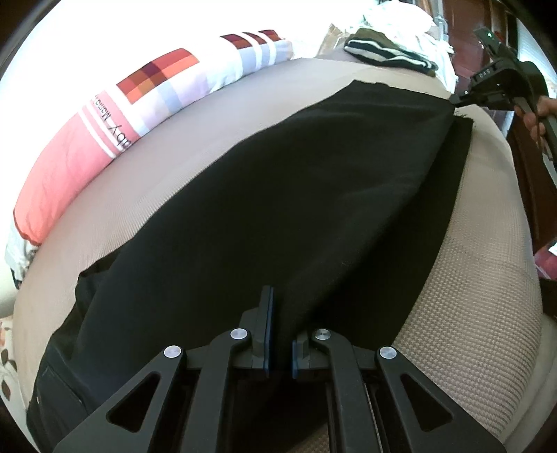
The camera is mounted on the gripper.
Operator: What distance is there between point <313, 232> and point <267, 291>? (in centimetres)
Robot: About 5.4cm.
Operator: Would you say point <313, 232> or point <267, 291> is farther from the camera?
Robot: Point <313, 232> lies farther out.
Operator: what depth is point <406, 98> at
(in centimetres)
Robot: It's 23.6cm away.
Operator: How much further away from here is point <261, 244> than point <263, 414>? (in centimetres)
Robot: Close to 6.0cm.
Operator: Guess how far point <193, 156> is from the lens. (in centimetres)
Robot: About 25.1cm from the camera.
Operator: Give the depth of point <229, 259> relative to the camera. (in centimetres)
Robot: Close to 13.7cm.
